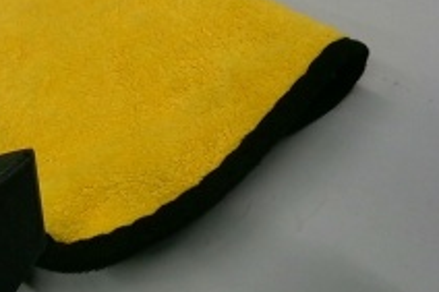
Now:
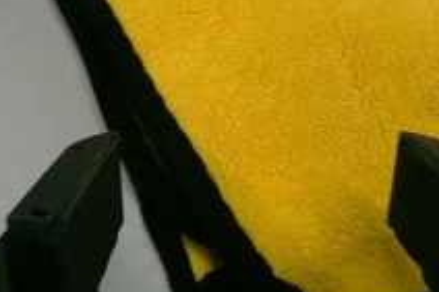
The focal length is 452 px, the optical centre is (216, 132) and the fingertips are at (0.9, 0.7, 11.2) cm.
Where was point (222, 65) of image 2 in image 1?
[19, 88]
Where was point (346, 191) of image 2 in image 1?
[97, 159]
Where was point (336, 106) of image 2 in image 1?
[102, 101]
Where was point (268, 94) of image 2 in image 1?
[51, 102]
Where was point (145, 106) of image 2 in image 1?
out of view
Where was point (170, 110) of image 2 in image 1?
out of view
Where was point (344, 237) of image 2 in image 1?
[86, 190]
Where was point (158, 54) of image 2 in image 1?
out of view
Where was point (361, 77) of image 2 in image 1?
[124, 76]
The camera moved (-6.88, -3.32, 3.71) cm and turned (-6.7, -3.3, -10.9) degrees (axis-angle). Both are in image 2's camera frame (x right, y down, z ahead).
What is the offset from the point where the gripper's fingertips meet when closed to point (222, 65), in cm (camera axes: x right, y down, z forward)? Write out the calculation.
Same point in image 1: (19, 88)
Lens distortion: small
Corrected for the turn = (19, 88) rotated by (6.7, 3.3, 10.9) degrees = (62, 1)
Disparity in x = 62 - 222 = -160 px
Pixels from centre = 62 - 216 = -154 px
Depth = (focal length × move right - pixels from centre × move ahead) / disparity = (452 × (-6.88) - (-154) × 3.71) / (-160) = (-3109.76 - (-571.34)) / (-160) = -2538.42 / (-160) = 15.9 cm
Right of the camera = (x - centre x) × depth / focal length = (222 - 216) × 15.9 / 452 = 0.2 cm
Down from the camera = (y - centre y) × depth / focal length = (65 - 132) × 15.9 / 452 = -2.4 cm
Offset = (right, down, depth) - fingertips = (0.2, -2.4, 15.9) - (0.9, 0.7, 11.2) = (-0.7, -3.1, 4.7) cm
If I closed now, would that point be between the fingertips? no
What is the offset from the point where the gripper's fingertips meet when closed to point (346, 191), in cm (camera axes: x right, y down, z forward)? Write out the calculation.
Same point in image 1: (97, 159)
Lens distortion: small
Corrected for the turn = (97, 159) rotated by (6.7, 3.3, 10.9) degrees = (126, 86)
Disparity in x = 126 - 346 = -220 px
Pixels from centre = 126 - 216 = -90 px
Depth = (focal length × move right - pixels from centre × move ahead) / disparity = (452 × (-6.88) - (-90) × 3.71) / (-220) = (-3109.76 - (-333.9)) / (-220) = -2775.86 / (-220) = 12.6 cm
Right of the camera = (x - centre x) × depth / focal length = (346 - 216) × 12.6 / 452 = 3.6 cm
Down from the camera = (y - centre y) × depth / focal length = (191 - 132) × 12.6 / 452 = 1.6 cm
Offset = (right, down, depth) - fingertips = (3.6, 1.6, 12.6) - (0.9, 0.7, 11.2) = (2.7, 0.9, 1.4) cm
If I closed now, would that point be between the fingertips? maybe
